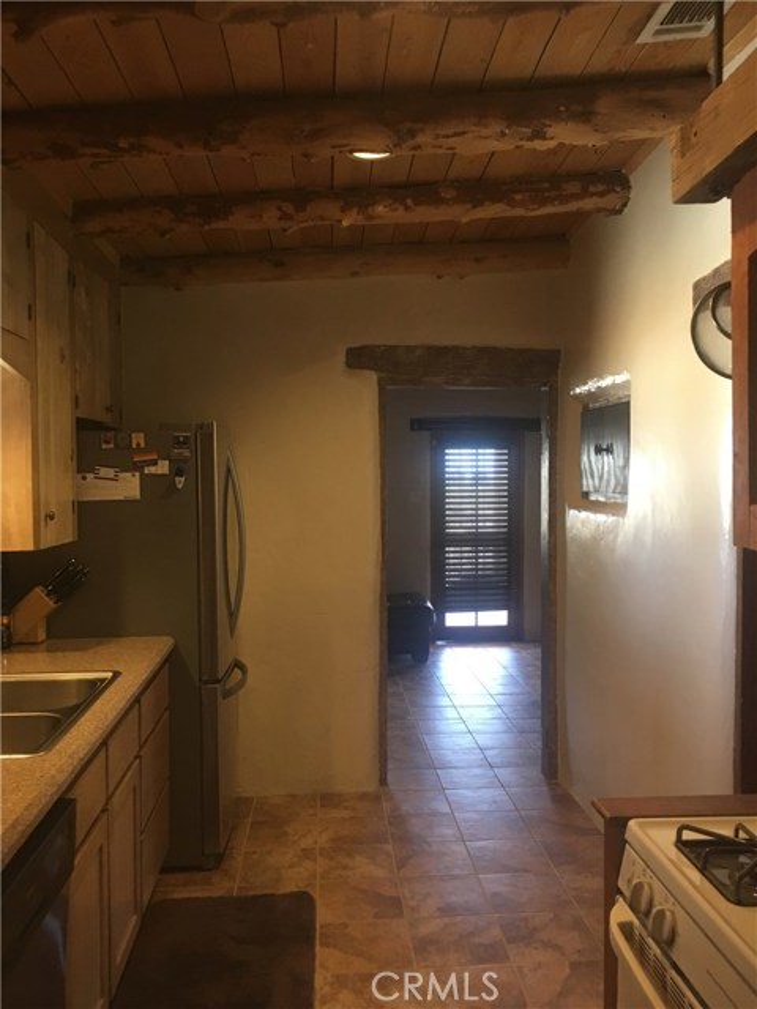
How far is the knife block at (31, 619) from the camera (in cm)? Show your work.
Endpoints: (40, 586), (19, 645)
Physical span: about 23.8 cm
Span in the image = sqrt((40 - 19)^2 + (645 - 586)^2) = 63 px
Focal length: about 740 px
Depth = focal length * physical span / span in the image = 740 * 23.8 / 63 = 279.6 cm
